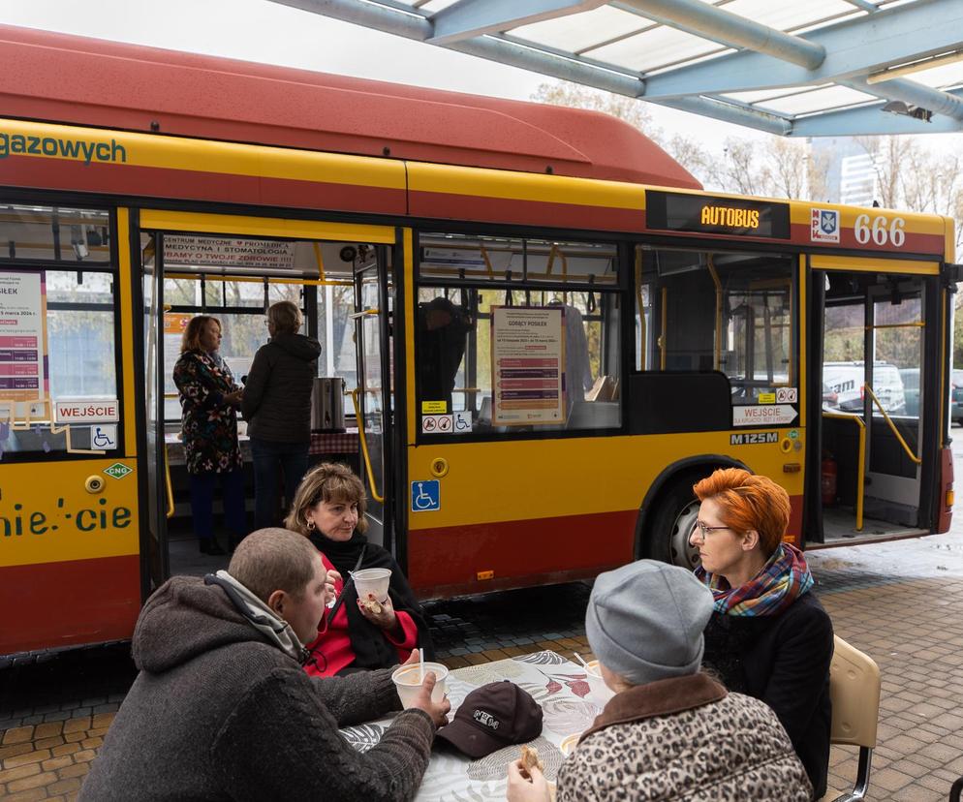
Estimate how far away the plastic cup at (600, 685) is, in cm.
217.4
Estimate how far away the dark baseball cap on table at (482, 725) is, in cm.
224.2
